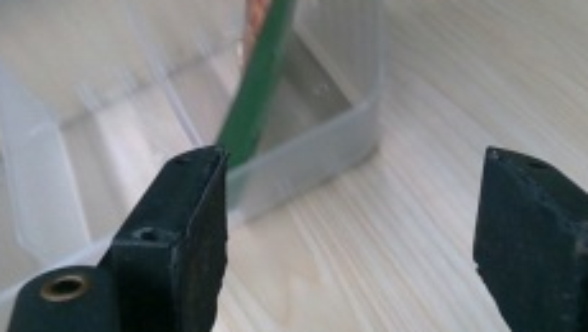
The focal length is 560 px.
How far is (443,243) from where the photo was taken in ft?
0.818

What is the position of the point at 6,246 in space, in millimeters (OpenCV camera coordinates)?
(-152, 43, 296)

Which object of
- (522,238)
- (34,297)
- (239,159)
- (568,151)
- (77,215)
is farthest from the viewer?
(77,215)

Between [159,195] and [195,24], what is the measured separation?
0.874 ft

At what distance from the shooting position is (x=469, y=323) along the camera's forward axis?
0.228 metres

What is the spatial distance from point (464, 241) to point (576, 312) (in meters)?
0.179

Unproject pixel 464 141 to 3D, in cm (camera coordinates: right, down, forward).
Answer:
(8.5, -1.2, 27.6)

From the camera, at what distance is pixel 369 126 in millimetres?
254

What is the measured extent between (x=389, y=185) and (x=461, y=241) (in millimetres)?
44

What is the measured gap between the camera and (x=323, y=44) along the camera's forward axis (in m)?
0.321

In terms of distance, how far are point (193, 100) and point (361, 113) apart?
125mm

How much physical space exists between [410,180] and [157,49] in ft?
0.553

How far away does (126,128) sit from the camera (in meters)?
0.325

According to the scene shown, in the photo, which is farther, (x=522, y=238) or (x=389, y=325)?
(x=389, y=325)

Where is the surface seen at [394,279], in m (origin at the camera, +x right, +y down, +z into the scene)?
(0.044, 0.050, 0.245)

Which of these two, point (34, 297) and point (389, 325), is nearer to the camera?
point (34, 297)

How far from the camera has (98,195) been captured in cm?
30.3

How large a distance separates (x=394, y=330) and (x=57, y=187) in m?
0.194

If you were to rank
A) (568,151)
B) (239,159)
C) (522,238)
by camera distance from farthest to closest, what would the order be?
(568,151), (239,159), (522,238)

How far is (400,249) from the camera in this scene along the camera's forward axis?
0.252 meters

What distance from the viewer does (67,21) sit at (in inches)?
11.70

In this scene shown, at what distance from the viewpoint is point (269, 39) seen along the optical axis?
193 millimetres

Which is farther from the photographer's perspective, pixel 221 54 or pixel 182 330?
pixel 221 54
